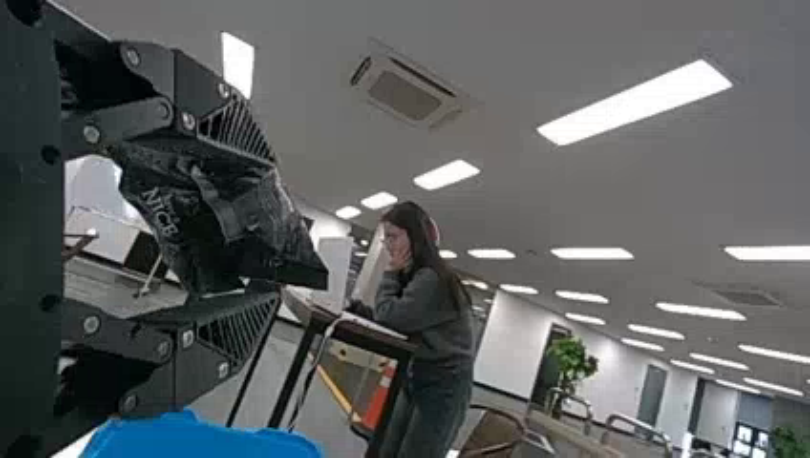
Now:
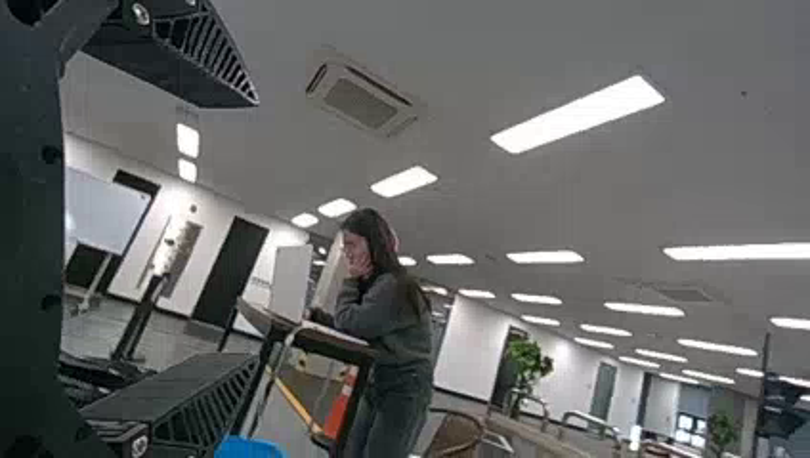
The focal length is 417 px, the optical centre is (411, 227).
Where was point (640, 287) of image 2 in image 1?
[696, 287]
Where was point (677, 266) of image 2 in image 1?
[740, 266]
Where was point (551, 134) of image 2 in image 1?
[602, 125]
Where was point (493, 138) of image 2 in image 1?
[540, 130]
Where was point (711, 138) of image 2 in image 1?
[787, 127]
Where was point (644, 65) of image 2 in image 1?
[709, 48]
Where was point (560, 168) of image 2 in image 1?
[611, 161]
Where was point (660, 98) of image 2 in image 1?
[727, 83]
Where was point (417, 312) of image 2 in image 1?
[457, 306]
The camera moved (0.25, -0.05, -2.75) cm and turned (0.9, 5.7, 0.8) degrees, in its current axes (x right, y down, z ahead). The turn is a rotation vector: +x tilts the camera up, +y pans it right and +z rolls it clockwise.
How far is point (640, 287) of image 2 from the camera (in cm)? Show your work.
In image 1: (696, 287)
Lens distortion: small
Corrected for the turn = (696, 287) rotated by (-0.9, -5.7, -0.8) degrees = (640, 286)
Shift in y = 286 - 287 = -1 px, too small to triangulate
Depth ≈ 562.8 cm
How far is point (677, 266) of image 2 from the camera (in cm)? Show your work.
In image 1: (740, 266)
Lens distortion: small
Corrected for the turn = (740, 266) rotated by (-0.9, -5.7, -0.8) degrees = (678, 266)
Shift in x = 678 - 677 = 1 px, too small to triangulate
Depth ≈ 464.3 cm
